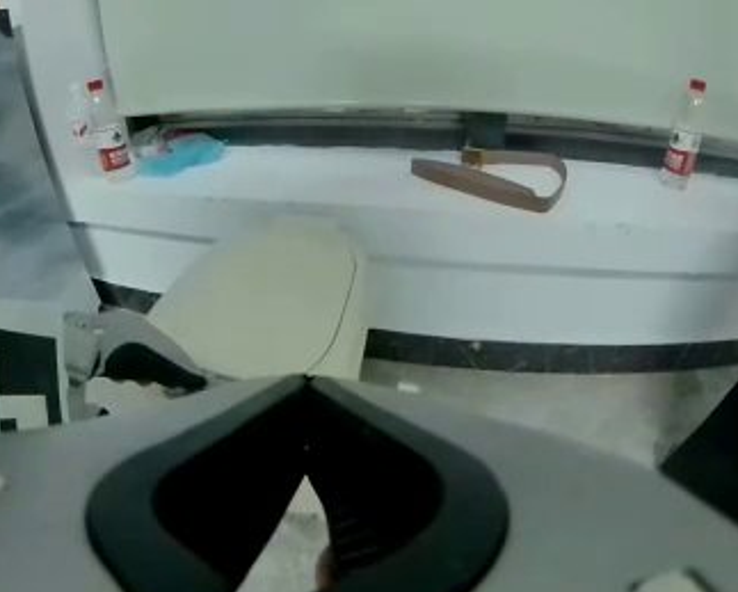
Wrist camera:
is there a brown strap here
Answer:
yes
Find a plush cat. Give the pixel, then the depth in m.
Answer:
I don't see the plush cat anywhere in the frame.
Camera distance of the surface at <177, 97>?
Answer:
~0.602 meters
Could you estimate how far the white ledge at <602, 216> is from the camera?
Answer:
~0.526 meters
